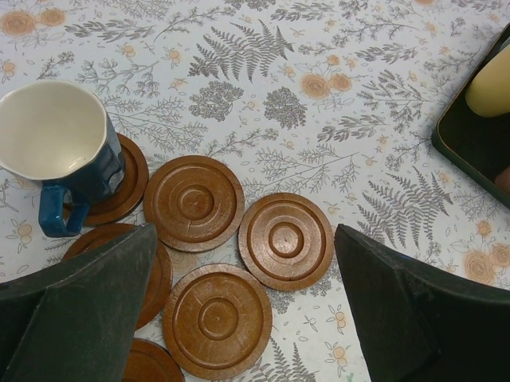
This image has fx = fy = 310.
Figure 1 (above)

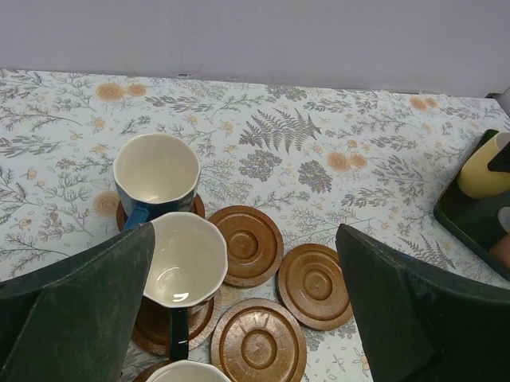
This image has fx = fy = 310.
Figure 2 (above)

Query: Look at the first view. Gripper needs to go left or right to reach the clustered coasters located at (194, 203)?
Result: left
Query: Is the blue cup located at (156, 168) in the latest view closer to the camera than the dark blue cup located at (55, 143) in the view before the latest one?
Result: no
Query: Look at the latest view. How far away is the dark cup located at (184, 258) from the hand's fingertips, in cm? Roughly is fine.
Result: roughly 15 cm
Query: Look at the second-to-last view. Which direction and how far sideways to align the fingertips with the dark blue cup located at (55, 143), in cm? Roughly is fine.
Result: 17 cm to the left
